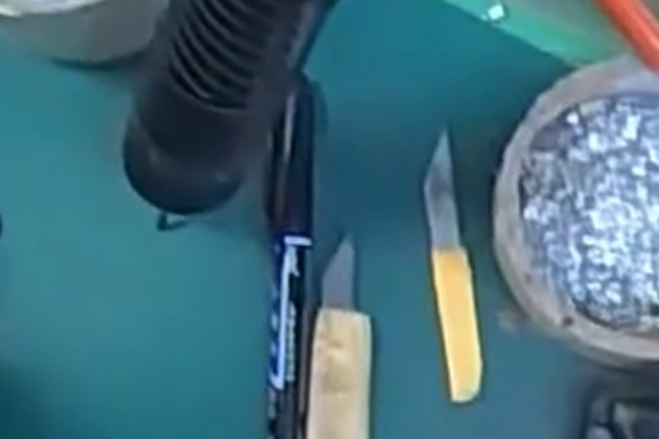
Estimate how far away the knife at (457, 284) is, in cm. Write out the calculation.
Edges: (435, 144), (472, 403)
Real span across the view ≈ 7.7 cm
Span in pixels = sqrt((472 - 435)^2 + (403 - 144)^2) = 262 px
Focal length ≈ 1460 px
Depth = focal length * real span / span in pixels = 1460 * 7.7 / 262 = 42.9 cm
